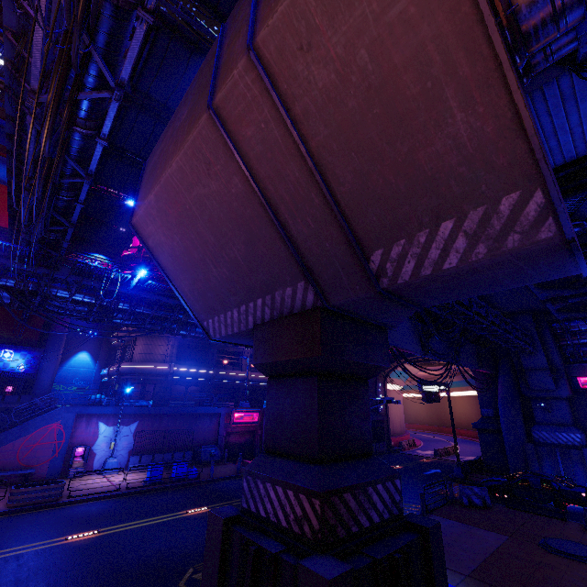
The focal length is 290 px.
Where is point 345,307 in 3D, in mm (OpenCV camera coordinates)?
(1227, 337, 6949)

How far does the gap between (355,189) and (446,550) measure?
14.3m

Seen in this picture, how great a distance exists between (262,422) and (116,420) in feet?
47.5

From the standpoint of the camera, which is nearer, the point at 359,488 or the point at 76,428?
the point at 359,488

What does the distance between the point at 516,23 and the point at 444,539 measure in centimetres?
1683

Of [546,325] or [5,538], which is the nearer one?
[5,538]

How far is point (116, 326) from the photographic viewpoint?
42000 millimetres

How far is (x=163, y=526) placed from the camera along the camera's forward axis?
13.5 metres

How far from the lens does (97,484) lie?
1902 cm

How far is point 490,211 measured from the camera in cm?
422

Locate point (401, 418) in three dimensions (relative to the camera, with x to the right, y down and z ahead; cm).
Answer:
(1668, 1938, 4544)

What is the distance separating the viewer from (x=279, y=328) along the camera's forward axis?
794 centimetres

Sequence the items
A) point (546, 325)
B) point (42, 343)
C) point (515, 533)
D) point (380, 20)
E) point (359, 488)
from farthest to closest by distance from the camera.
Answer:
point (42, 343), point (546, 325), point (515, 533), point (359, 488), point (380, 20)

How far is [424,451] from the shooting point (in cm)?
3794

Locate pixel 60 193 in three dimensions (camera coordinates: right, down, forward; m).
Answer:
(-10.77, -4.63, 13.54)

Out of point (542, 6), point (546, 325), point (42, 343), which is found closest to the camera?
point (542, 6)

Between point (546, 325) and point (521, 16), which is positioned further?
point (546, 325)

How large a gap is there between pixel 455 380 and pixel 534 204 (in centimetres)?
6475

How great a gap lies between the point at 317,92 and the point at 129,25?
6847mm

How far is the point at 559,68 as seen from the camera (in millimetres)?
6457

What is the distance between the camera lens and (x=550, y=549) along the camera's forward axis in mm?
11641

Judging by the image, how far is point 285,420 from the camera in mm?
7453

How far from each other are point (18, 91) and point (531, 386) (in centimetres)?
3786
